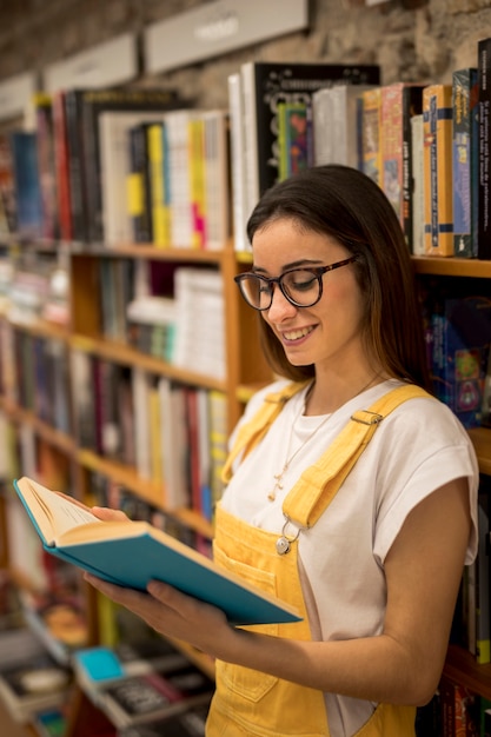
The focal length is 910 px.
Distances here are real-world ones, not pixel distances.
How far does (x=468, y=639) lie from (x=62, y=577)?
7.38 ft

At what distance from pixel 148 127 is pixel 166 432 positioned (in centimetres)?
80

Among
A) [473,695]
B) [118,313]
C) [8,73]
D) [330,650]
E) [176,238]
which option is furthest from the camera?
[8,73]

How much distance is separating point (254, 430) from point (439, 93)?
25.0 inches

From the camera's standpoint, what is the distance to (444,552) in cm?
122

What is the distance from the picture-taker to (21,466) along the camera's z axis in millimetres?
3744

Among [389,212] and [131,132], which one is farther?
[131,132]

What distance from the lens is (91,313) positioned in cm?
292

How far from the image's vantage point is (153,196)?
239 centimetres

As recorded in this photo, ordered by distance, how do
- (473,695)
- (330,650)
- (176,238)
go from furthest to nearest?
1. (176,238)
2. (473,695)
3. (330,650)

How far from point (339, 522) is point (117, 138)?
1.58m

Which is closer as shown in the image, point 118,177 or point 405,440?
point 405,440

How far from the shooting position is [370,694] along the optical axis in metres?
1.23

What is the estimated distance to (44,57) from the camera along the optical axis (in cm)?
389

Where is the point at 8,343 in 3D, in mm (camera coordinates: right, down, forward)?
(-957, -102, 3674)

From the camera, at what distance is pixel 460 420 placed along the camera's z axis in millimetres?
1512

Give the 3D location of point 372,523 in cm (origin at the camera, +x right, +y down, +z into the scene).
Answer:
(18, 22, 129)

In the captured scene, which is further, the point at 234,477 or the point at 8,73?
the point at 8,73

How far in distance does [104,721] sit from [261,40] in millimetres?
1991

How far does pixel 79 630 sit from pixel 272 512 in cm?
181

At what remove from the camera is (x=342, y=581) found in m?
1.31

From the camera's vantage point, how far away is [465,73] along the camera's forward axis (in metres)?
1.34

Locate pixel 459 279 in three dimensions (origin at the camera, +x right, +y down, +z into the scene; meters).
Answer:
(0.38, -0.16, 1.60)
